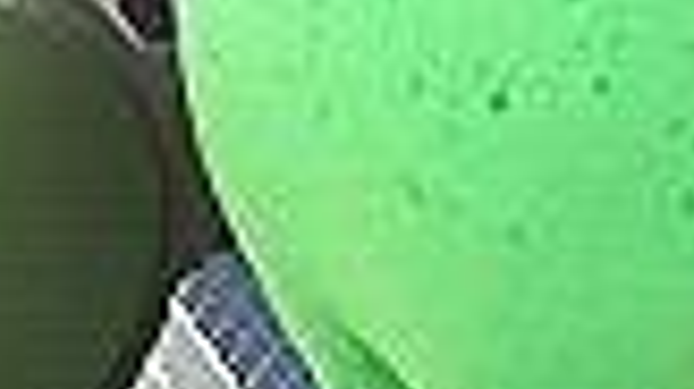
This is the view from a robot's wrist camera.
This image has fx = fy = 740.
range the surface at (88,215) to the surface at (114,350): 0.04 meters
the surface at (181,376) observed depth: 1.24 meters
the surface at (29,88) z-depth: 0.16 meters
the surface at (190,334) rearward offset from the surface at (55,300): 1.08 meters
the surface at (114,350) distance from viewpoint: 0.19 meters
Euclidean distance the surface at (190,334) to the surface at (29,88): 1.13 meters
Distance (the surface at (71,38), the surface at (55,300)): 0.06 meters
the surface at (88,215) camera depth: 0.18 meters
